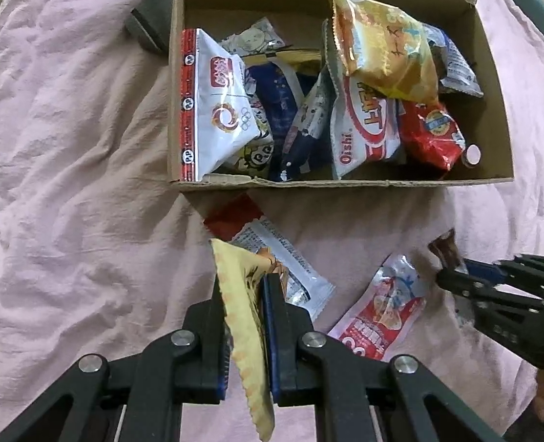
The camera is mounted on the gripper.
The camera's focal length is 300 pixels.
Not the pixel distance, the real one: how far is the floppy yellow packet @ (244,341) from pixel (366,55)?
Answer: About 16.9 cm
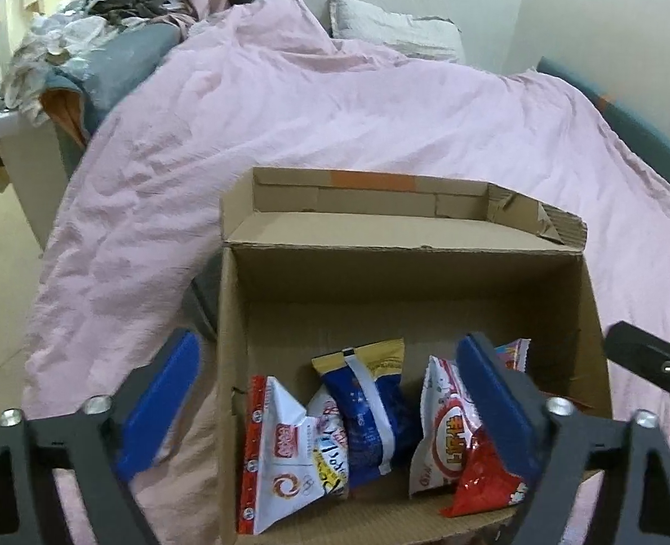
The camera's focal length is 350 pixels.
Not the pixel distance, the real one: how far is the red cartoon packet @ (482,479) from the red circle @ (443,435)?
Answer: About 4.5 cm
